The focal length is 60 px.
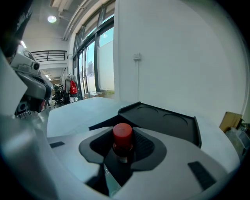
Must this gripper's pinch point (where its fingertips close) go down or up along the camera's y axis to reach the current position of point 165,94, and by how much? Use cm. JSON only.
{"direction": "up", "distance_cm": 10.1}

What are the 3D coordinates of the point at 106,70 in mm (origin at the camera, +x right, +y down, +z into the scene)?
(-421, -667, 1268)

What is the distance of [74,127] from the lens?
0.672 ft

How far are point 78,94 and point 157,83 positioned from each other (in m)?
3.01

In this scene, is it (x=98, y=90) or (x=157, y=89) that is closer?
(x=157, y=89)

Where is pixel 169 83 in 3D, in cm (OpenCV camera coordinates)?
(43.8, -15.1, 49.6)

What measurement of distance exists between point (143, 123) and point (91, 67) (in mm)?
2005

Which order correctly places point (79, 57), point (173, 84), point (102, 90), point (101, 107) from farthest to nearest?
point (79, 57) > point (102, 90) > point (173, 84) > point (101, 107)

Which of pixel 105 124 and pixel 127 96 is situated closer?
pixel 105 124

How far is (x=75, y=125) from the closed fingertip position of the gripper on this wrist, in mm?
259

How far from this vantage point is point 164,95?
1.790ft

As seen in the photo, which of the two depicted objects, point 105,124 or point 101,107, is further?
point 101,107

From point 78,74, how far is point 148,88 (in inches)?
111.75

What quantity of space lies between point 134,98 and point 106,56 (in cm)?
120.7

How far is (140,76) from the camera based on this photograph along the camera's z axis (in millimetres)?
639

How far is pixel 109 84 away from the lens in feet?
4.34

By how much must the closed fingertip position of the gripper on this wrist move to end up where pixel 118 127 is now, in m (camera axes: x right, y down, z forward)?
(-0.004, -0.003, -0.008)

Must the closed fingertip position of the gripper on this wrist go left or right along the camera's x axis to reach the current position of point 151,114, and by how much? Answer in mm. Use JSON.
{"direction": "right", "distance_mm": 99}

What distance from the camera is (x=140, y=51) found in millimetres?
552

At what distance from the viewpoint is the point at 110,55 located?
1.11 meters

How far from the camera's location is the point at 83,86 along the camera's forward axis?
204.2cm

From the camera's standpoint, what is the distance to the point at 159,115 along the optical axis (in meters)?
0.17

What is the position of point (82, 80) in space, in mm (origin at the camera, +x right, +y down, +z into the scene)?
(-1606, -713, 1908)

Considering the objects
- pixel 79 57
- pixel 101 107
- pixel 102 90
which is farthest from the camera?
pixel 79 57

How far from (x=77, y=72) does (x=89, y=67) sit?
1.09 meters

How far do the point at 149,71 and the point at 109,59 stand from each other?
1.04 metres

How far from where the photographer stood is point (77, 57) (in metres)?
1.86
